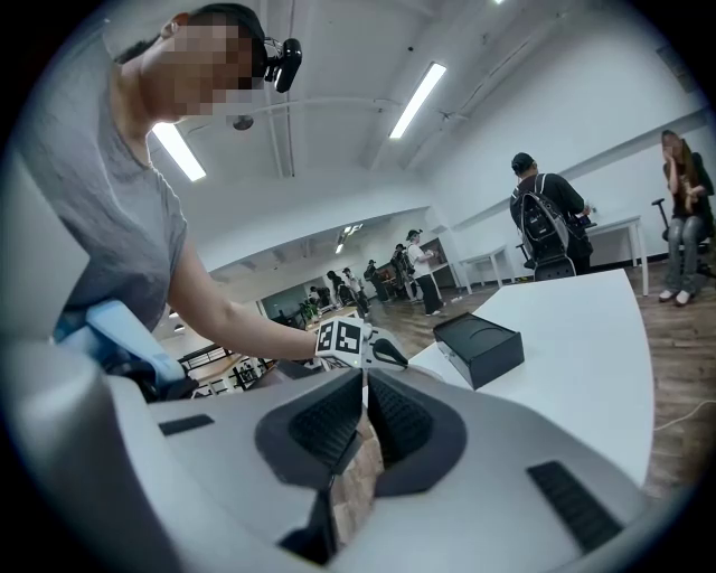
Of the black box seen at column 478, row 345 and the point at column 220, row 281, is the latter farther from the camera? yes
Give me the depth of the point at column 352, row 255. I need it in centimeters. The distance between the lens and the point at column 352, row 255 is 431.4 centimeters.
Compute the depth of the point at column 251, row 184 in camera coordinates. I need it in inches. The point at column 251, row 184 appears at a camera distance of 84.4 inches.
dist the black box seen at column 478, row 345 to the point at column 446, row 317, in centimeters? A straight line from the black box seen at column 478, row 345 to the point at column 446, row 317 would be 224.6 centimeters long.
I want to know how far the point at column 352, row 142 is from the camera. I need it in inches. In this image, the depth of the point at column 352, row 142 is roughly 86.5 inches.
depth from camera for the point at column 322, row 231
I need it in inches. Relative to the camera, the point at column 322, row 231 sits at a depth of 95.6 inches.
